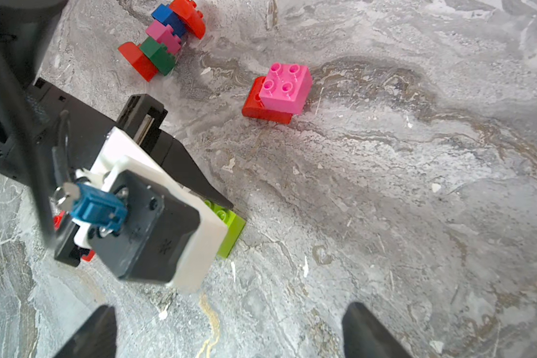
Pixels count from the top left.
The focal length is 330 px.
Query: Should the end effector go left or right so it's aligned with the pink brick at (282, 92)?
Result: right
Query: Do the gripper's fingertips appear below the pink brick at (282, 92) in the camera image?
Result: yes
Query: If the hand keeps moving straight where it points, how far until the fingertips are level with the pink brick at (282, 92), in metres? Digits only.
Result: 0.181
